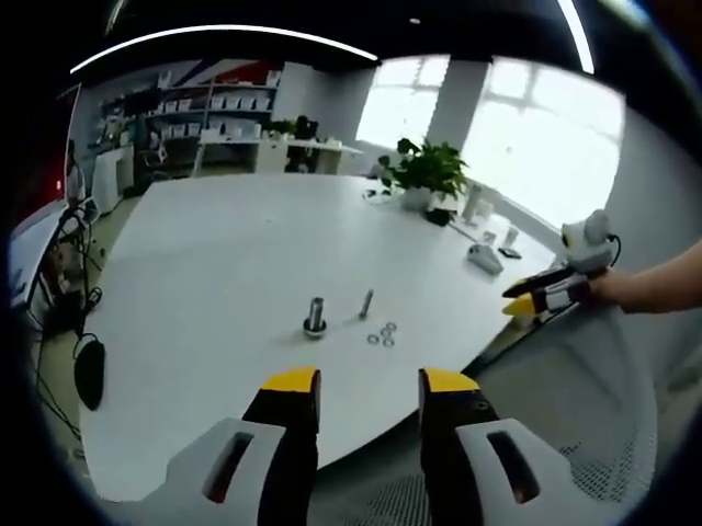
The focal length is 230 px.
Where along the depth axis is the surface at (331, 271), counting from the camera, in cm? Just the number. 50.0
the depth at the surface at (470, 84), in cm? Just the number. 201.9
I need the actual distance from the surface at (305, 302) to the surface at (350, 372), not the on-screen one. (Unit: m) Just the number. 0.151
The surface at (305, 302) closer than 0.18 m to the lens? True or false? false
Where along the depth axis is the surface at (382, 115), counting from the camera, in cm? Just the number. 354.2
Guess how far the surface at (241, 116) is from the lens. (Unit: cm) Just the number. 373.0
